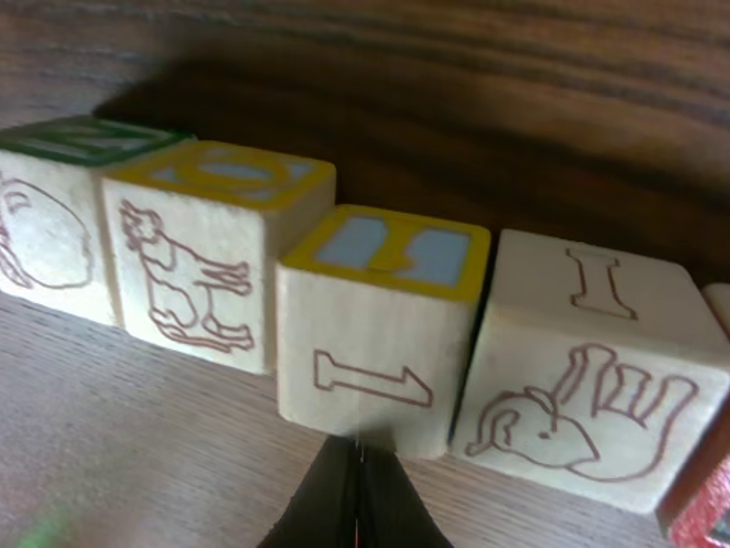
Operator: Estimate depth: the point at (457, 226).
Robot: ~0.088 meters.
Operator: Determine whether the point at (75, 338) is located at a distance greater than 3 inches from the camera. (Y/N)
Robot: Y.
